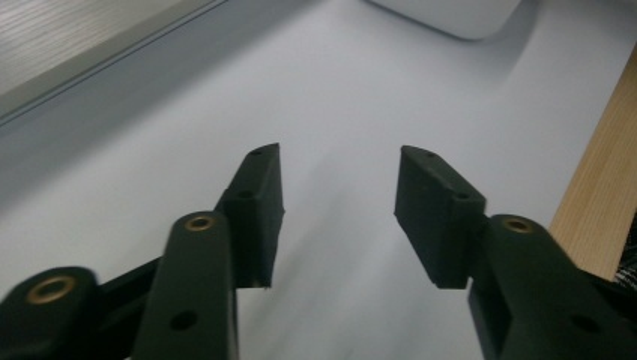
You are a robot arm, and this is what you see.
**Question:** what depth is the spot at pixel (x=164, y=177) at
Use millimeters.
**Answer:** 156 millimeters

**Question:** Estimate the camera's range to the spot at pixel (x=289, y=50). Use millimeters.
**Answer:** 210 millimeters

**Question:** Depth check: is the spot at pixel (x=6, y=218) in front of the spot at pixel (x=439, y=245) from the camera's point of view?
**Answer:** no

**Question:** Checking: how far is the spot at pixel (x=439, y=245) from the spot at pixel (x=289, y=50), in millimeters?
**Answer:** 170 millimeters

**Question:** Camera distance of the spot at pixel (x=313, y=36), in millimeters?
**Answer:** 219 millimeters

**Question:** Distance from the spot at pixel (x=164, y=177) to the spot at pixel (x=313, y=36), in millimeters?
**Answer:** 134 millimeters

**Question:** Guess how far the spot at pixel (x=508, y=102) is from the lens. Use millimeters.
**Answer:** 206 millimeters

